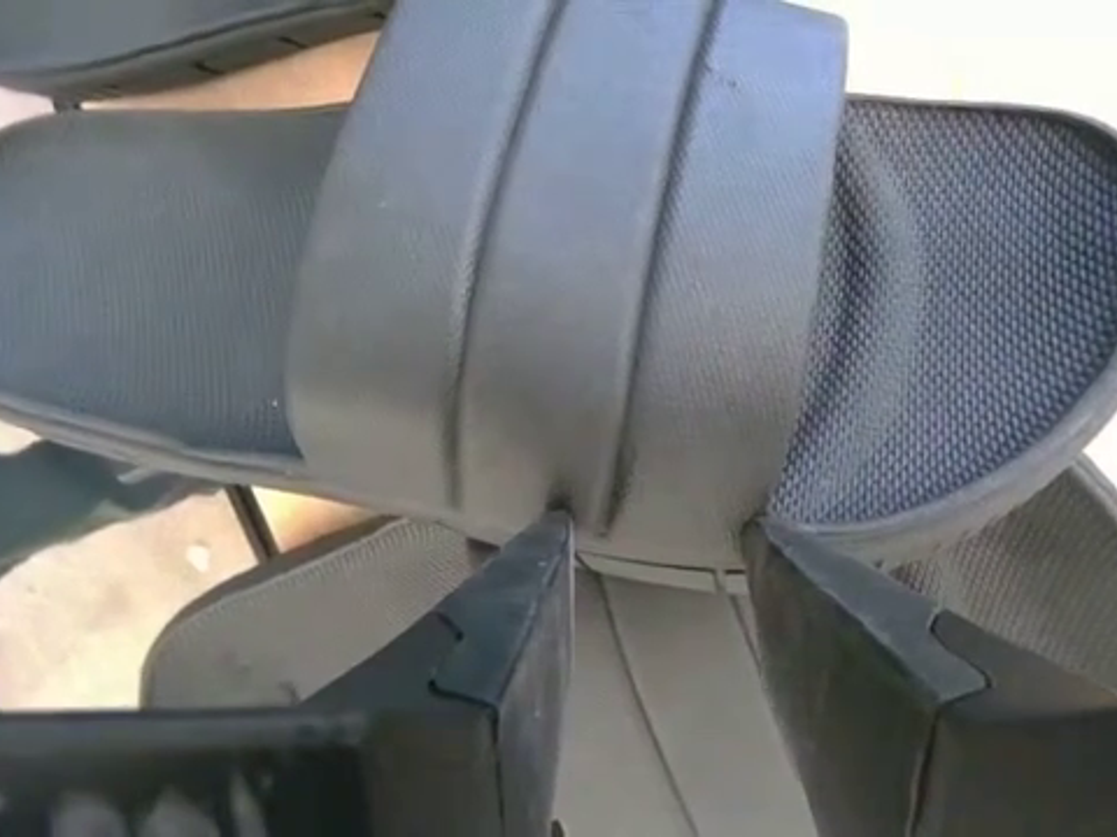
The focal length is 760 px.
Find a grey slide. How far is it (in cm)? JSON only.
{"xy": [645, 287], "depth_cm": 11.7}
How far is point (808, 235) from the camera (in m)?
0.12
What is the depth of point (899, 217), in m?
0.13
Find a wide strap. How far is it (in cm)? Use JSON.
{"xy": [557, 282], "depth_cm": 11.8}
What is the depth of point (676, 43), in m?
0.12
